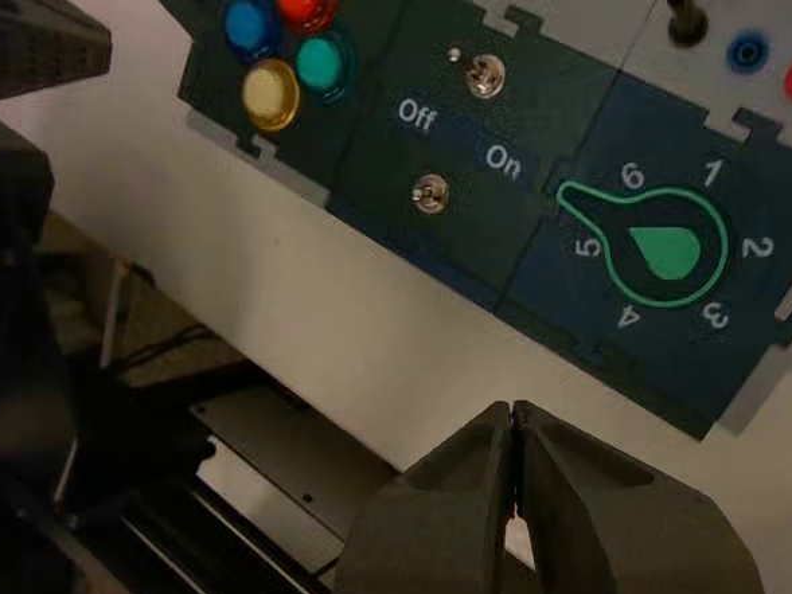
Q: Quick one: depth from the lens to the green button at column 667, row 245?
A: 19.8 centimetres
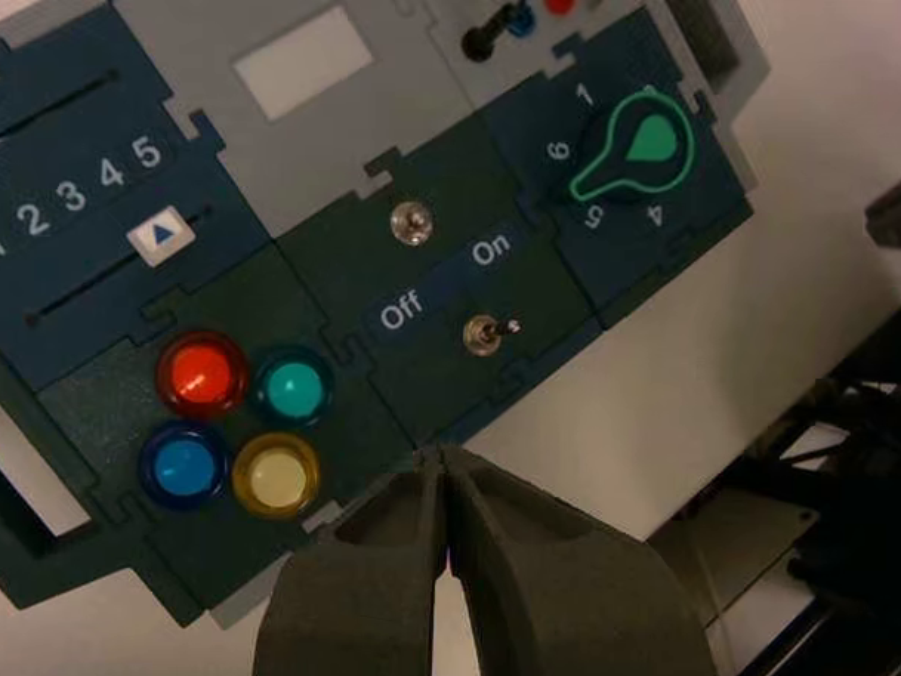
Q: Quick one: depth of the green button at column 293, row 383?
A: 23.5 centimetres
